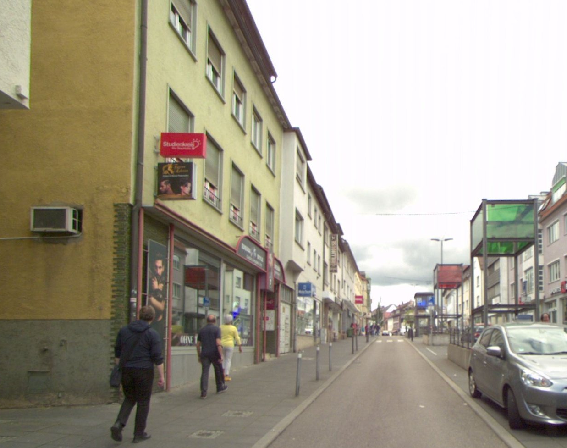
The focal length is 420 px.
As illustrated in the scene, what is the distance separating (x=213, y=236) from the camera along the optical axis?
1186 centimetres

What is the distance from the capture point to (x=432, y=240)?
3246cm

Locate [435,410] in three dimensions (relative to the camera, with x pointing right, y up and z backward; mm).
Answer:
(2777, -3349, -6839)

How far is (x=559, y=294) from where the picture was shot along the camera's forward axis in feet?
87.5

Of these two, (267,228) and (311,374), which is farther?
(267,228)

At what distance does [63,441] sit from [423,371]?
997 centimetres

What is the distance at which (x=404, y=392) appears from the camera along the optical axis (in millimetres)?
8842

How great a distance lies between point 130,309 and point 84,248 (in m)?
1.31

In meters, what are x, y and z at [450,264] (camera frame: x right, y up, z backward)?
(11.47, -2.47, -27.15)

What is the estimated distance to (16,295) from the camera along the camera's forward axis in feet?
27.9

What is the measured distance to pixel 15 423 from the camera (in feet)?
24.3

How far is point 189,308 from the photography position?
5055 centimetres

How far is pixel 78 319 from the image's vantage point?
815 cm

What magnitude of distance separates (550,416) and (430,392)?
4.75 metres

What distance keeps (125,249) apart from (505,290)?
4379 centimetres

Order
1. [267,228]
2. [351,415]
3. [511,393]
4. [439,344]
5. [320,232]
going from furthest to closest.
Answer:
[320,232] > [439,344] > [267,228] > [351,415] > [511,393]

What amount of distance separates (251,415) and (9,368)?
419 centimetres

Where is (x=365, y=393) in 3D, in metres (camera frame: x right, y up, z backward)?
(1.89, -3.91, -9.16)

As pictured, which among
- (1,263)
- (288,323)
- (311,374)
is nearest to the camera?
(1,263)

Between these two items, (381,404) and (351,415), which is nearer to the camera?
(351,415)

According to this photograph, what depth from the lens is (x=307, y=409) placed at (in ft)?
25.5

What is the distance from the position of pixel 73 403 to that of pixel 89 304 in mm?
1708

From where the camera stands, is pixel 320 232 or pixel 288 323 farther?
pixel 320 232
